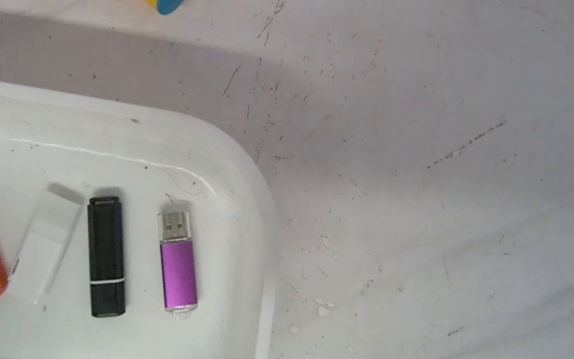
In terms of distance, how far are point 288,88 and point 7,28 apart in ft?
0.529

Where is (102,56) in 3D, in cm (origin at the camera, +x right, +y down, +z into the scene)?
(-10.4, -6.5, 22.0)

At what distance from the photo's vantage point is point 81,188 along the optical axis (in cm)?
21.3

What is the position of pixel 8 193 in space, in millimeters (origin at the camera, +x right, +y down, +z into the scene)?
(-149, 7, 204)

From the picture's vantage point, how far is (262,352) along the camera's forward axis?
17.1 cm

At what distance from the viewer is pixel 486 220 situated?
0.870ft

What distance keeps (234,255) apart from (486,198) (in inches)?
5.85

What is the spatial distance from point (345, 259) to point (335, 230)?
0.016 m

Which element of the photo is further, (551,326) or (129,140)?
(551,326)

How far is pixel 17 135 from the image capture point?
0.674ft

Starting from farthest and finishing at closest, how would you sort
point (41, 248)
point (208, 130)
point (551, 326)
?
1. point (551, 326)
2. point (41, 248)
3. point (208, 130)

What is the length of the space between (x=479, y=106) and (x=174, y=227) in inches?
7.38

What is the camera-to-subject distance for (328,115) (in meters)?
0.247

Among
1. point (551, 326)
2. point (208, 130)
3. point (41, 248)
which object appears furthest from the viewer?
point (551, 326)

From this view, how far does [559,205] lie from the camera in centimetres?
27.5

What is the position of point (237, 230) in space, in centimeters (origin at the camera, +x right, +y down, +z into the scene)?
(-2.8, 2.5, 23.0)

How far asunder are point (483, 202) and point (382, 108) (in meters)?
0.077

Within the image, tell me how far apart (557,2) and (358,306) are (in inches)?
8.14

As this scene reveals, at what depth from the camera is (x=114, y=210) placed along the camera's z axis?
0.689 feet

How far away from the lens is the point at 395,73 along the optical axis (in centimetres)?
25.6

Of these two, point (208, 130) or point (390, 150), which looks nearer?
point (208, 130)

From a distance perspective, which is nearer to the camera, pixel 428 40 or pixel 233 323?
pixel 233 323

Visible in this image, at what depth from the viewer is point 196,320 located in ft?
0.740
